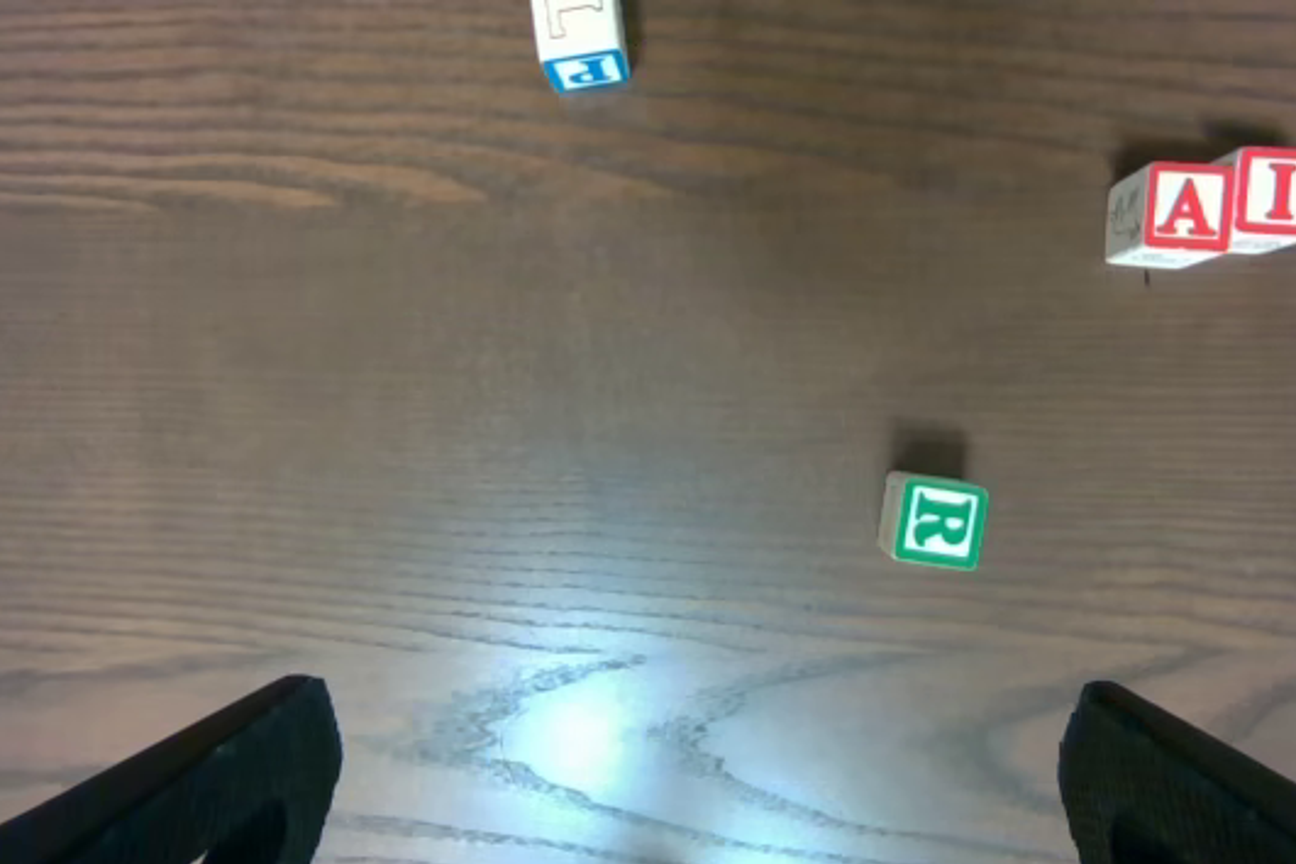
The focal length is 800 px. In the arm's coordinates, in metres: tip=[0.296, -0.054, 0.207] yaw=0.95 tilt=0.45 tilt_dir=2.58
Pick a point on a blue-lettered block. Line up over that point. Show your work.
Blue-lettered block: pixel (574, 47)
Going straight down, the gripper lands at: (704, 522)
Offset right in the picture ≈ -0.048 m
Offset up in the picture ≈ 0.171 m
Picture right, in the arm's axes = (cos(yaw), sin(yaw)) = (cos(0.95), sin(0.95)) = (0.582, 0.813)
Picture up, in the arm's axes = (-sin(yaw), cos(yaw)) = (-0.813, 0.582)
Move = offset right * picture right + offset up * picture up = -0.048 * (0.582, 0.813) + 0.171 * (-0.813, 0.582) = (-0.167, 0.060) m
Goal = tip + move = (0.296, -0.054) + (-0.167, 0.060) = (0.129, 0.006) m
Distance to move = sqrt((-0.167)^2 + 0.060^2) = 0.177 m
Lined up before the move (within 0.02 m)? 0.177 >= 0.02, so no
